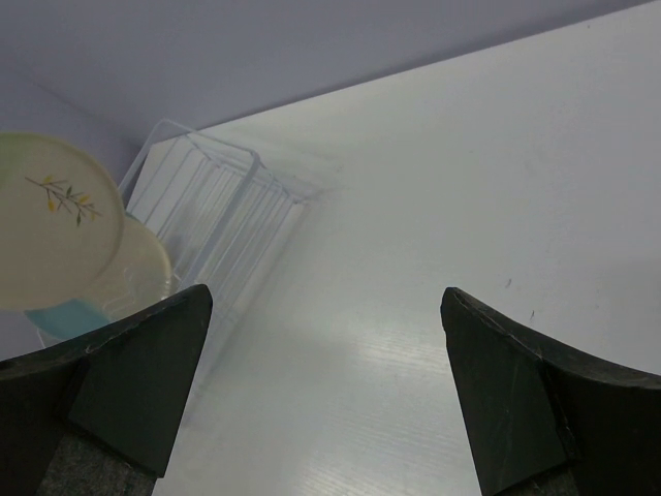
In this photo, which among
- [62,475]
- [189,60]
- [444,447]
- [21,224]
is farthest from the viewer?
[189,60]

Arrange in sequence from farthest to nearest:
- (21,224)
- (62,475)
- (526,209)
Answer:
(21,224)
(526,209)
(62,475)

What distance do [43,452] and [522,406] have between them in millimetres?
89

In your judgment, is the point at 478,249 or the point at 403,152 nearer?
the point at 478,249

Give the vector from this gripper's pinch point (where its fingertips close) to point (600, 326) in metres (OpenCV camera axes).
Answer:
(0.217, 0.046, 0.175)

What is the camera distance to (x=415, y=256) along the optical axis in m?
0.440

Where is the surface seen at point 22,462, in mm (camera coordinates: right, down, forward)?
(-51, 35, 65)

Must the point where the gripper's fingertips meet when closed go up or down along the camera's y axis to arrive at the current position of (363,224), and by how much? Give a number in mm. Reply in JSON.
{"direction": "up", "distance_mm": 44}

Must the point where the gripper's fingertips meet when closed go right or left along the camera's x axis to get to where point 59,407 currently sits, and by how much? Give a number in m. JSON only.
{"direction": "left", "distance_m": 0.044}

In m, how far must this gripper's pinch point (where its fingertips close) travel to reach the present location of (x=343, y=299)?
0.328

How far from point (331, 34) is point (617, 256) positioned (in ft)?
1.352

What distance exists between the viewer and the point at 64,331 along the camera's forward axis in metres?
0.595

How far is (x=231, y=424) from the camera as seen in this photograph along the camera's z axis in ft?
1.647

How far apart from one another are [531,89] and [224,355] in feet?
1.633

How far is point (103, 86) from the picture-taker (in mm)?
742

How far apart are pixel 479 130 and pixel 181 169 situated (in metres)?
0.592

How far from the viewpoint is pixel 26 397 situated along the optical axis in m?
0.063

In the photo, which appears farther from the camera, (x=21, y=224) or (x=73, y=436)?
(x=21, y=224)

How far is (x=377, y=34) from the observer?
50.1 cm

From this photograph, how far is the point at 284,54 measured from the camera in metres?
0.568

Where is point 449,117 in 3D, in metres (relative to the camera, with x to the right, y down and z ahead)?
(0.132, -0.152, 0.480)

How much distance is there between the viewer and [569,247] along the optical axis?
35.7cm

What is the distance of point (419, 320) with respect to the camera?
0.411m

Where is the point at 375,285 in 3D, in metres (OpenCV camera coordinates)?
(0.041, 0.045, 0.457)

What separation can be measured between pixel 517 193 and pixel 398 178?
14.3 centimetres

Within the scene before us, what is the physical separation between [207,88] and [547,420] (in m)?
0.730
